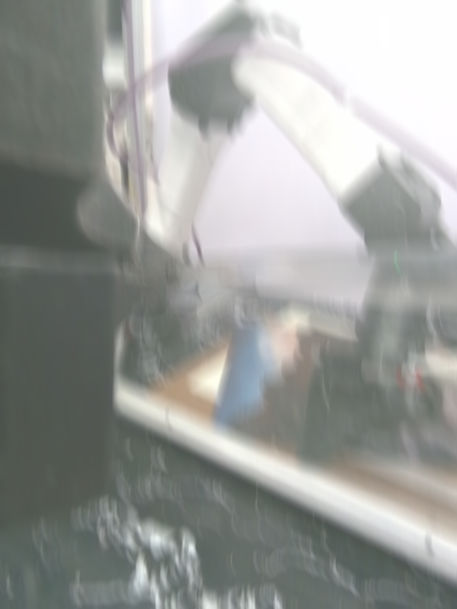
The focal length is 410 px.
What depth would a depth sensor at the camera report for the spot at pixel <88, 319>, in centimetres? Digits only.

3.2

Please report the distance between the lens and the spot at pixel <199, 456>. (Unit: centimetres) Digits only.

41.2

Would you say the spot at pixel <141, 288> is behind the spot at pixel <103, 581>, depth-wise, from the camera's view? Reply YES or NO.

NO

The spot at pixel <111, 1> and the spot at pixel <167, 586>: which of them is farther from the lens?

spot at pixel <111, 1>

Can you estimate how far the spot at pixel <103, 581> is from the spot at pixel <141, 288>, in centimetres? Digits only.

28.8

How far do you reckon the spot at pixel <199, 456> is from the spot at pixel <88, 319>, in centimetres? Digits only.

40.9

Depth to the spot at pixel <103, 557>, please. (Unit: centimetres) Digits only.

31.2

